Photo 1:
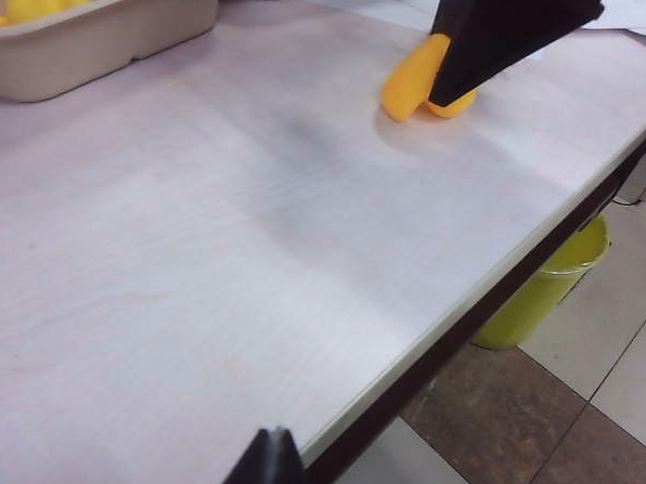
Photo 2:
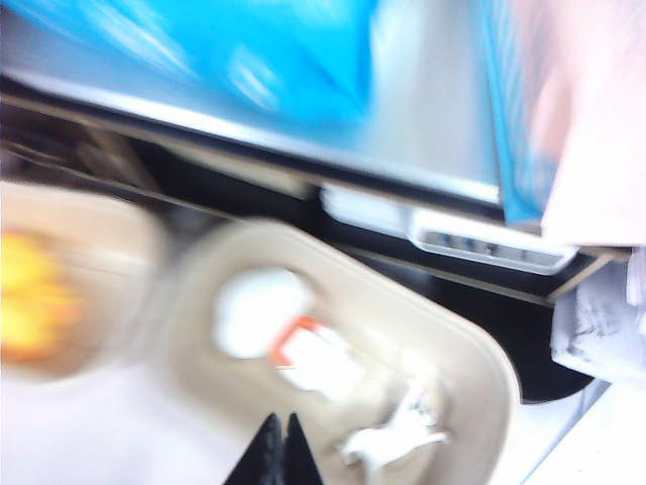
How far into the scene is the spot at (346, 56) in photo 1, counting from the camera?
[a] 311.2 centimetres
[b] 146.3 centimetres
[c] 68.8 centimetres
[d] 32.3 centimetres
d
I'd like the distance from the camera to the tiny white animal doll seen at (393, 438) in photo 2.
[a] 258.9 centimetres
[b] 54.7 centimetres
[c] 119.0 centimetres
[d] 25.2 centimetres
d
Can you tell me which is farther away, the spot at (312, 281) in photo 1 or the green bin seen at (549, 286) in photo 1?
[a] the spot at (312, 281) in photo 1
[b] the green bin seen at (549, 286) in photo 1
b
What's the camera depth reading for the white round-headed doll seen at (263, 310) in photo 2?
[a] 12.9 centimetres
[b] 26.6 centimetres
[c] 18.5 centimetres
b
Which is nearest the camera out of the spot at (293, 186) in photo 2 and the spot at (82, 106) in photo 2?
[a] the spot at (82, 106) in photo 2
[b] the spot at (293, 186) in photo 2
a
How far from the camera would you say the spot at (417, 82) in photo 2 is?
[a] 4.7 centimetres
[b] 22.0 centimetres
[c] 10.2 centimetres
b
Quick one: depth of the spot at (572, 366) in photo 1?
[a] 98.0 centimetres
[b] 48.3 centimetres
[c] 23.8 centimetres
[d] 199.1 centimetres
a
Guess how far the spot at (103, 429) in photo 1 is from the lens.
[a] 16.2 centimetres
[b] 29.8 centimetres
a
